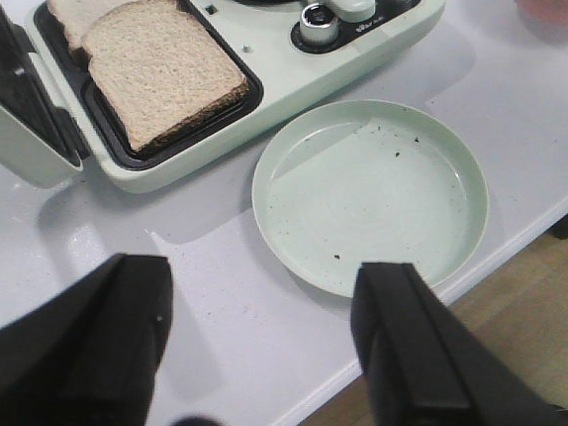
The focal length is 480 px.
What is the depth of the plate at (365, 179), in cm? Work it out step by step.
Physical size ≈ 18.6 cm
Opposite edges: (254, 210), (484, 182)
Apparent size = sqrt((484 - 254)^2 + (210 - 182)^2) = 232 px
Depth = focal length * physical size / apparent size = 480 * 18.6 / 232 = 38.5 cm
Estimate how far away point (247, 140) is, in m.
0.42
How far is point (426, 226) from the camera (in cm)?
39.0
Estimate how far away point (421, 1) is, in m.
0.44
